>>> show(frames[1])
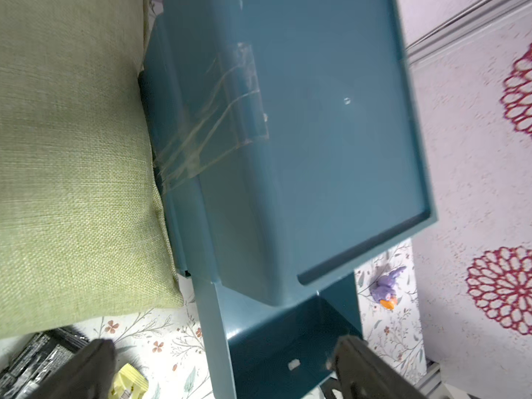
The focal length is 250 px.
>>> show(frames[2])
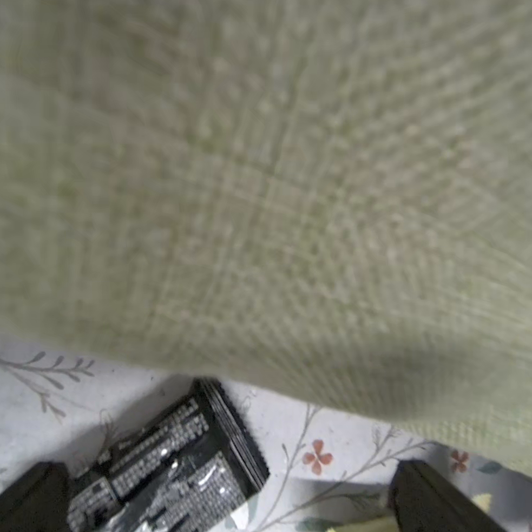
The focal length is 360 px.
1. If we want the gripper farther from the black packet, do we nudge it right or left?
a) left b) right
b
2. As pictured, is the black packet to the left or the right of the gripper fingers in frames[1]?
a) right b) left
b
